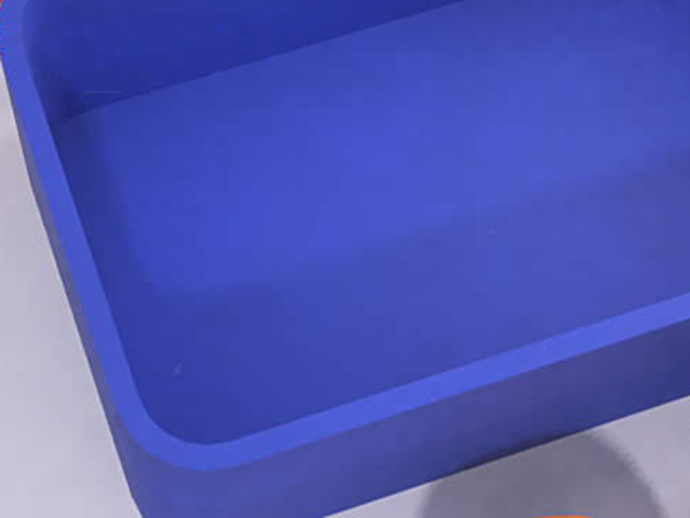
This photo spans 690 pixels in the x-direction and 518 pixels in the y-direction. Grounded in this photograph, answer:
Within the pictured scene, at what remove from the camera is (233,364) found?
483 millimetres

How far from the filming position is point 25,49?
449mm

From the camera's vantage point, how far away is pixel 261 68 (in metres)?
0.521

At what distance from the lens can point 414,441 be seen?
0.430 metres

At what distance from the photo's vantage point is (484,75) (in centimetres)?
52.5

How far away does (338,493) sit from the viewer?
45.1 centimetres

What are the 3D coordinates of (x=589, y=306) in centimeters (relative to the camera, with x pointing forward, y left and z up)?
(49.7, -7.0, -1.4)

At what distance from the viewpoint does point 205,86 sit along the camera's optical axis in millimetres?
518

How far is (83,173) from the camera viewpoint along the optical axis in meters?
0.504

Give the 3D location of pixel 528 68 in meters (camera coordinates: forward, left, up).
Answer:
(0.527, -0.056, 0.058)

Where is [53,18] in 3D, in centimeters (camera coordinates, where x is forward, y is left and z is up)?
(45.8, 7.8, 6.5)

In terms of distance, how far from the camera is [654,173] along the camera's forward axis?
0.516 m
